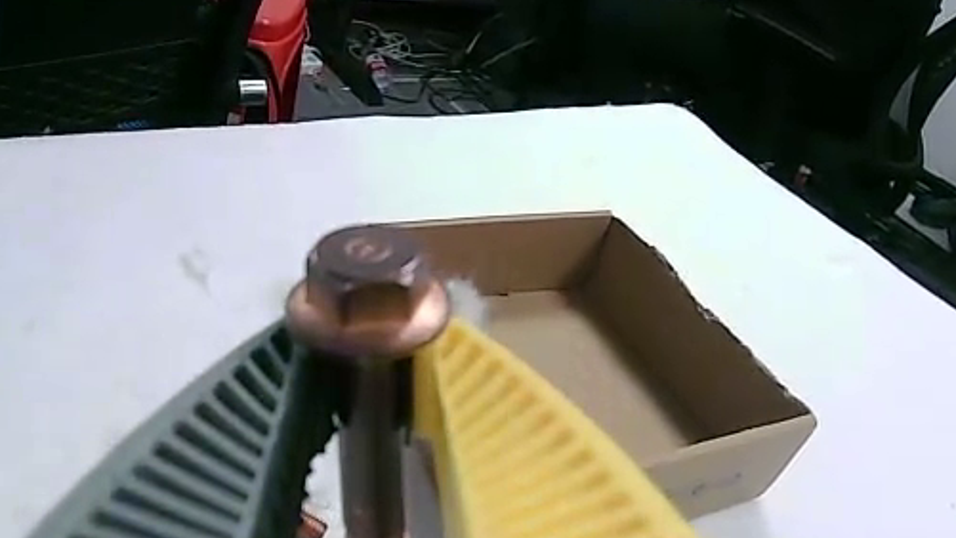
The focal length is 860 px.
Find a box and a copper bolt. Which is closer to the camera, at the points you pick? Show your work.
Box: pixel (596, 311), depth ≈ 45.5 cm
Copper bolt: pixel (371, 304), depth ≈ 11.0 cm
Depths: 11.0 < 45.5
Closer: copper bolt
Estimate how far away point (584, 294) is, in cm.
46.5
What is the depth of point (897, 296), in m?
0.566
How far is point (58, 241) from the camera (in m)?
0.396
